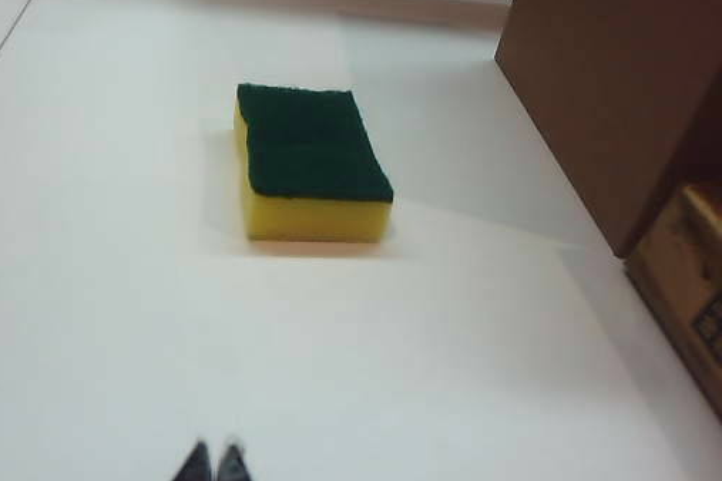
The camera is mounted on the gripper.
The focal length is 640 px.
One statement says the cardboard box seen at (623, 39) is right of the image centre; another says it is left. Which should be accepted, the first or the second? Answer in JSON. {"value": "the first"}
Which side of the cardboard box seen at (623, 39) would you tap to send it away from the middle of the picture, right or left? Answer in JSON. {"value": "left"}
